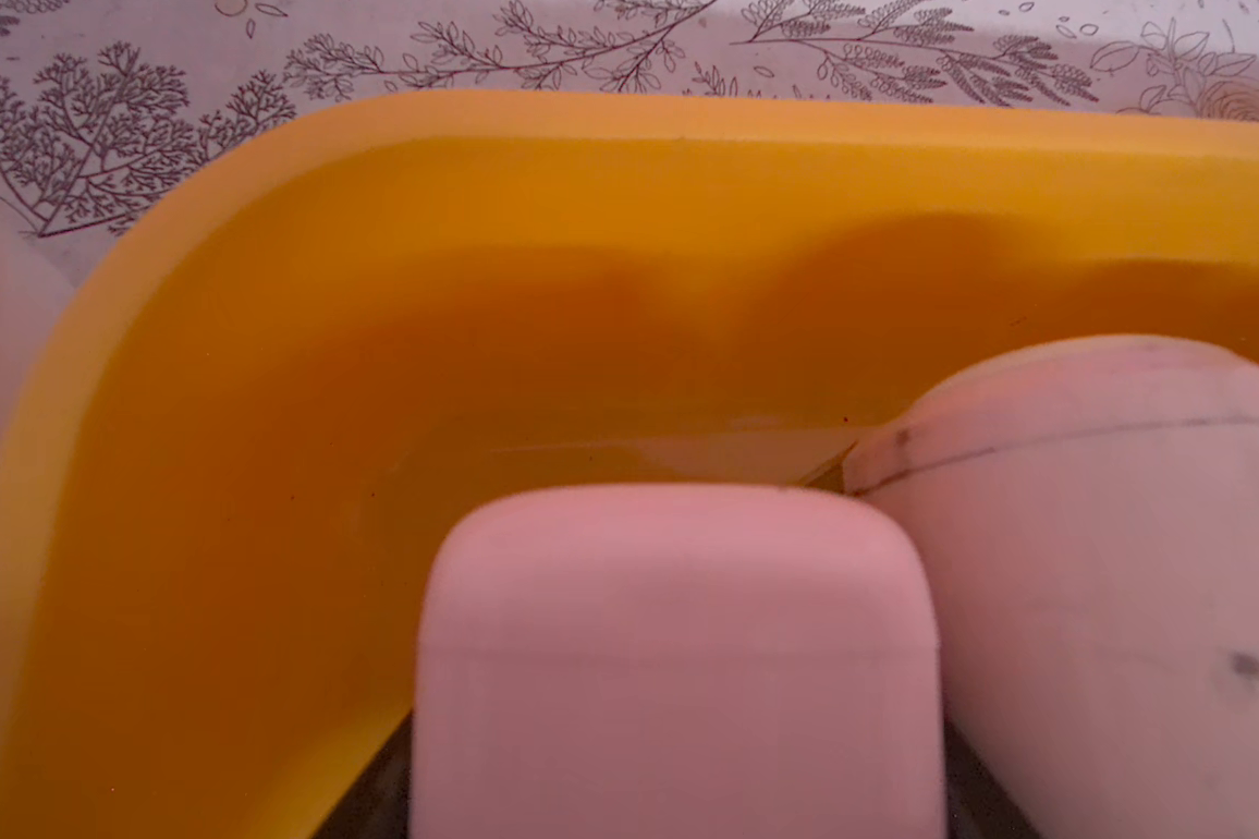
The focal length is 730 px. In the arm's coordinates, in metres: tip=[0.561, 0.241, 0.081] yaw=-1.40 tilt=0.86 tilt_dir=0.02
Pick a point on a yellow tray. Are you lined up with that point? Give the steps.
Yellow tray: at (960, 232)
Where the gripper would land if lowered straight down: (664, 758)
Gap right in the picture ≈ 0.057 m
Gap up in the picture ≈ 0.081 m
Picture right, in the arm's axes = (cos(yaw), sin(yaw)) = (cos(-1.40), sin(-1.40)) = (0.170, -0.985)
Picture up, in the arm's axes = (-sin(yaw), cos(yaw)) = (0.985, 0.170)
Move = gap right * picture right + gap up * picture up = 0.057 * (0.170, -0.985) + 0.081 * (0.985, 0.170) = (0.089, -0.042) m
New position = tip + move = (0.561, 0.241) + (0.089, -0.042) = (0.650, 0.199) m
Distance to move = sqrt(0.089^2 + (-0.042)^2) = 0.098 m
Lined up (within 0.02 m)? 0.098 >= 0.02, so no
